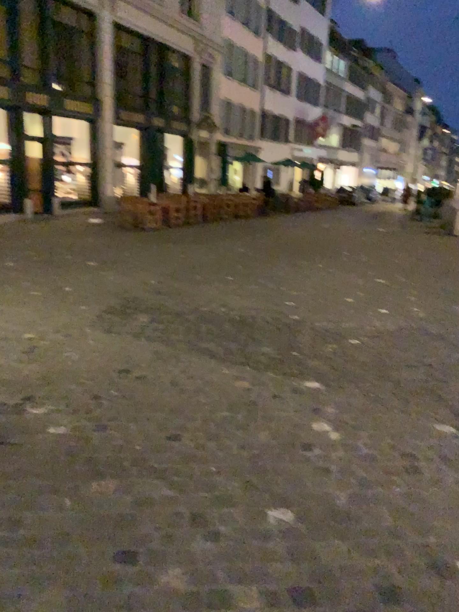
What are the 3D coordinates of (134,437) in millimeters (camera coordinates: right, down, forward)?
(-477, 696, 2557)

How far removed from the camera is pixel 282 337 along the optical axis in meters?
4.12

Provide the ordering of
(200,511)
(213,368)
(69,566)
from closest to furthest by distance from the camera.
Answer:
(69,566), (200,511), (213,368)

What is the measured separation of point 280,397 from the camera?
3045 millimetres

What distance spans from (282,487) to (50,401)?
150 cm

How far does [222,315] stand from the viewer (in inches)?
185

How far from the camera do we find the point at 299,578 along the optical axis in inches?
66.4

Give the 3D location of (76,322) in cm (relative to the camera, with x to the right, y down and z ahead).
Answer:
(-134, 21, 447)

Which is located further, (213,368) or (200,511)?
(213,368)

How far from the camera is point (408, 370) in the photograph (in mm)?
3461

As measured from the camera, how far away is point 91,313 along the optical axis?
15.6 ft

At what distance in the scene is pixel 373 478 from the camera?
2.24 metres

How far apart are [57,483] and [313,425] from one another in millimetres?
1299

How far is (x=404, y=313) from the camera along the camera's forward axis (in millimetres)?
4762

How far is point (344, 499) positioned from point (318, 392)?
41.7 inches

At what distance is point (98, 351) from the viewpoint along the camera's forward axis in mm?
3781

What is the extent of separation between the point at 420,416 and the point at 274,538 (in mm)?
1337

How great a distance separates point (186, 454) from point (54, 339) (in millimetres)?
2042

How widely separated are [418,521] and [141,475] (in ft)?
3.78

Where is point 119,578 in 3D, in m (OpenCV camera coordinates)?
(-0.36, 0.91, 1.66)

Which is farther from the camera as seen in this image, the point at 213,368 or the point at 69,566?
the point at 213,368

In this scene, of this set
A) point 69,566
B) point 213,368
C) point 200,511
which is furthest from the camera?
point 213,368
